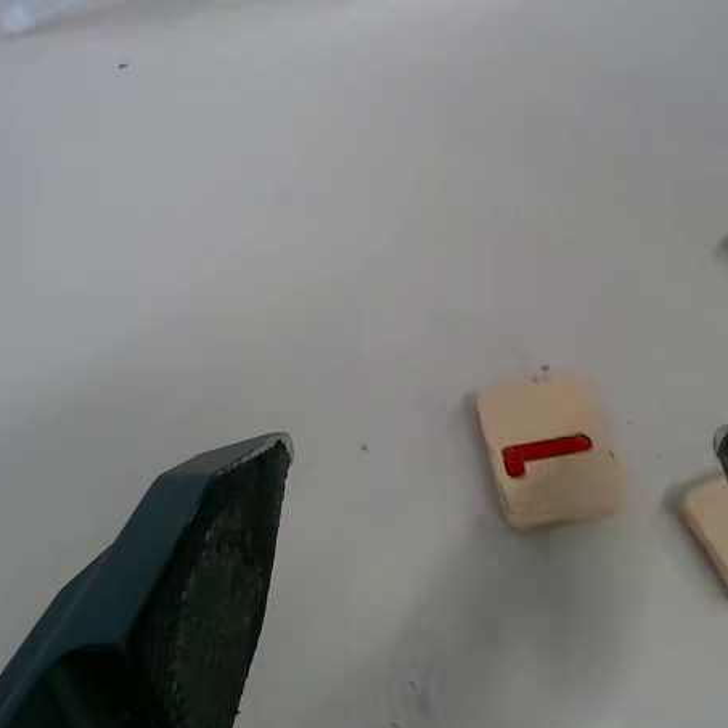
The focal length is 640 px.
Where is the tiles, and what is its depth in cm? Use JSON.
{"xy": [547, 452], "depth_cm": 14.6}
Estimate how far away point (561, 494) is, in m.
0.140
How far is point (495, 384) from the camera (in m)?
0.158
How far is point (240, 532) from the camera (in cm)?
7.9
